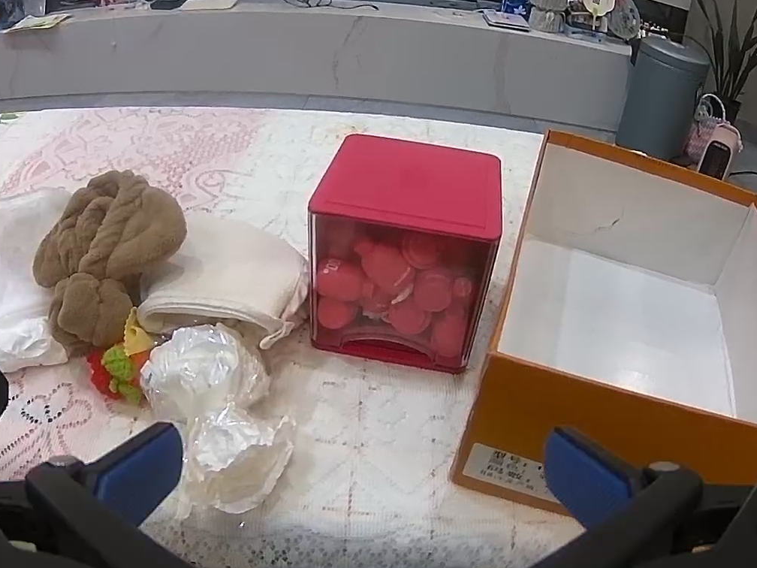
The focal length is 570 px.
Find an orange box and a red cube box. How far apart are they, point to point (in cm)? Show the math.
Orange box: pixel (655, 326), depth ≈ 43.1 cm
Red cube box: pixel (405, 225), depth ≈ 32.2 cm
Gap across the image ≈ 23.1 cm
Depth gap = 43.1 - 32.2 = 10.9 cm
Straight-line distance = sqrt(gap across the image^2 + depth gap^2) = sqrt(23.1^2 + 10.9^2) = 25.5 cm
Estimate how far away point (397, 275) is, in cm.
35.1
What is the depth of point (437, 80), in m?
1.753
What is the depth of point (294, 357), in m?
0.392
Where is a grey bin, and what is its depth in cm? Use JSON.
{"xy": [668, 75], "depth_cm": 143.7}
